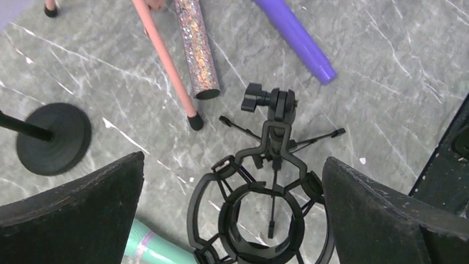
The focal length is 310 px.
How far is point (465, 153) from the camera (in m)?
0.415
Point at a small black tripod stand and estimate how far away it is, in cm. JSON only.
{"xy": [280, 100], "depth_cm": 20.3}
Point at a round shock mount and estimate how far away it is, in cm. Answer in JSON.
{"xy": [257, 257], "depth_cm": 19.9}
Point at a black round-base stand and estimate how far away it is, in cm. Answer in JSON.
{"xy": [50, 157], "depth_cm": 45.1}
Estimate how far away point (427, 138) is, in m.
0.433
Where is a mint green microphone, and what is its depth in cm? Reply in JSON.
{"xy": [148, 247], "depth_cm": 38.5}
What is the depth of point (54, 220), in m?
0.080
